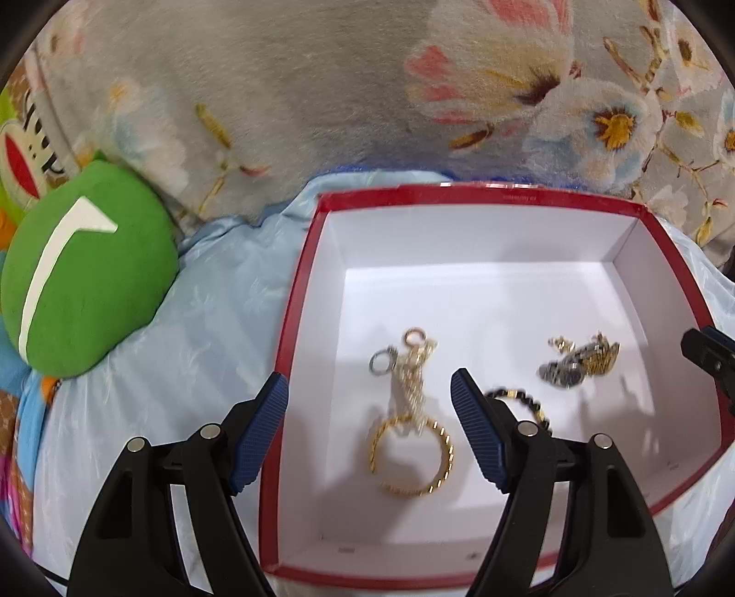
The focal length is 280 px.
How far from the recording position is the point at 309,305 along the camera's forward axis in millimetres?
176

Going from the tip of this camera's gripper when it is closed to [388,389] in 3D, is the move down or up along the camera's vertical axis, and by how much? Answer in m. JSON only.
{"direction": "down", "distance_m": 0.034}

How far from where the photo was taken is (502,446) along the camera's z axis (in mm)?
67

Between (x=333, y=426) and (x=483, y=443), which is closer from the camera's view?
(x=483, y=443)

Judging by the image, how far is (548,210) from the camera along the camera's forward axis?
20.0 centimetres

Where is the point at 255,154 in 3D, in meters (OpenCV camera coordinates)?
(-0.131, -0.168, 0.282)

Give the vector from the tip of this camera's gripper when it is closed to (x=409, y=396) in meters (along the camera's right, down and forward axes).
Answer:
(0.031, 0.037, 0.066)

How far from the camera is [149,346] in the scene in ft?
0.813

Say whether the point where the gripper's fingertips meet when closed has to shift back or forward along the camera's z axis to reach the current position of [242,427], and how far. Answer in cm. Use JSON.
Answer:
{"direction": "back", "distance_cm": 5.5}

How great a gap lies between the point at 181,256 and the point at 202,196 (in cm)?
10.4

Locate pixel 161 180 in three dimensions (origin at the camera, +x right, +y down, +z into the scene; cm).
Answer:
(-28.1, -16.1, 28.7)

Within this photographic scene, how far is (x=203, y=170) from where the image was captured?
0.967 feet

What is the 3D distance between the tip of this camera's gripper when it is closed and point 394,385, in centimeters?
8.7

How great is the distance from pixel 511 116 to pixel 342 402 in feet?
1.070

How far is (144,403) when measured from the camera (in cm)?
20.7

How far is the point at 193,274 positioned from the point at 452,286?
1.004ft

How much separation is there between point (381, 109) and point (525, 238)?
0.633 ft

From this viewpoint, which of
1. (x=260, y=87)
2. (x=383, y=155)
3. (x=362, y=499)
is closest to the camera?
(x=362, y=499)

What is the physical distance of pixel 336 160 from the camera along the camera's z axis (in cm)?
30.7

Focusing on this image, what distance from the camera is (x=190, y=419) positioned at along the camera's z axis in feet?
0.655

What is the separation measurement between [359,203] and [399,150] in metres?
0.132

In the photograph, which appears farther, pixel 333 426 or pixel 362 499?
pixel 333 426

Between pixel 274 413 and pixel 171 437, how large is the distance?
187mm

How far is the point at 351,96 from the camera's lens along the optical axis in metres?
0.234

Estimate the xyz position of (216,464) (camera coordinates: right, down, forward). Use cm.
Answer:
(-4.2, 4.6, 6.0)

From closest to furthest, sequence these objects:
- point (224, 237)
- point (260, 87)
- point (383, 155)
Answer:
1. point (260, 87)
2. point (383, 155)
3. point (224, 237)
